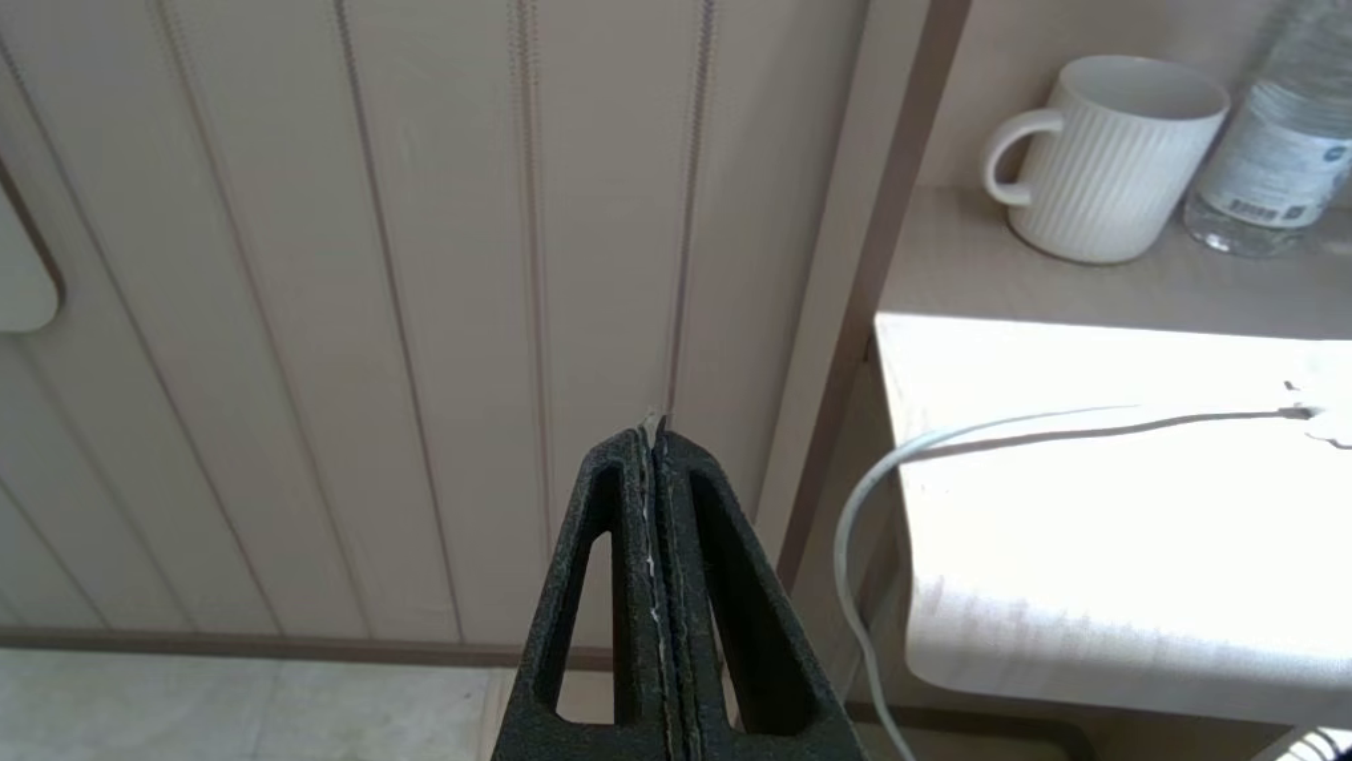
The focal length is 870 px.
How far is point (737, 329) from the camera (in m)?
0.750
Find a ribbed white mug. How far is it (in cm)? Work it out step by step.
Pixel: (1122, 128)
Edge pixels: (1039, 247), (1146, 59)
Span in the image = sqrt((1146 - 1039)^2 + (247 - 59)^2) = 216 px
Physical span: about 12.6 cm
Depth = focal length * physical span / span in the image = 870 * 12.6 / 216 = 50.8 cm
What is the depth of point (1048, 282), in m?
0.535
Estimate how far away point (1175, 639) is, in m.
0.382
